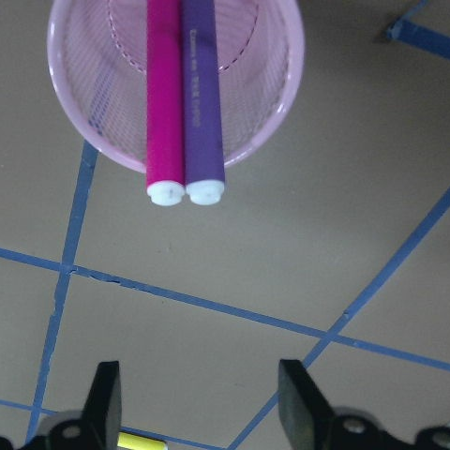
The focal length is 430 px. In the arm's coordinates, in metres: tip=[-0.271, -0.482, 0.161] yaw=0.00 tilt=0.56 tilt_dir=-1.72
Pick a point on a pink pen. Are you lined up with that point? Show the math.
Pink pen: pixel (165, 173)
Where the gripper would land: (205, 165)
Offset right in the picture ≈ -0.016 m
Offset up in the picture ≈ 0.062 m
Picture right, in the arm's axes = (cos(yaw), sin(yaw)) = (cos(0.00), sin(0.00)) = (1.000, 0.000)
Picture up, in the arm's axes = (-sin(yaw), cos(yaw)) = (0.000, 1.000)
Move = offset right · picture right + offset up · picture up = -0.016 · (1.000, 0.000) + 0.062 · (0.000, 1.000) = (-0.016, 0.062) m
New position = tip + move = (-0.271, -0.482) + (-0.016, 0.062) = (-0.287, -0.420) m
Distance to move = √((-0.016)² + 0.062²) = 0.064 m
Lined up (within 0.02 m)? 0.064 ≥ 0.02, so no
